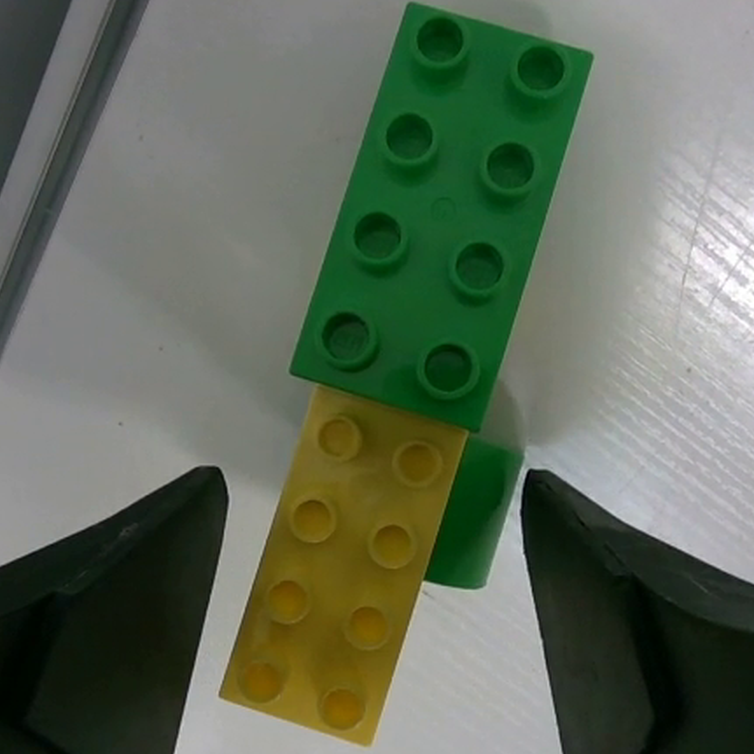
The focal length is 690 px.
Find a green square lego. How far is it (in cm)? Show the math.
Location: (459, 160)
Edges: (384, 401), (499, 29)
Apparent size = sqrt((499 - 384)**2 + (401 - 29)**2) = 389 px
Actual size ~ 6.0 cm
Depth = focal length * actual size / apparent size = 690 * 6.0 / 389 = 10.6 cm
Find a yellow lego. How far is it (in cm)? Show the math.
Location: (363, 501)
Edges: (268, 542), (418, 589)
Apparent size = sqrt((418 - 268)**2 + (589 - 542)**2) = 157 px
Actual size ~ 2.9 cm
Depth = focal length * actual size / apparent size = 690 * 2.9 / 157 = 12.7 cm
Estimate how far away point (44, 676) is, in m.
0.075
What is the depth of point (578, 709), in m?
0.104
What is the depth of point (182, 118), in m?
0.142
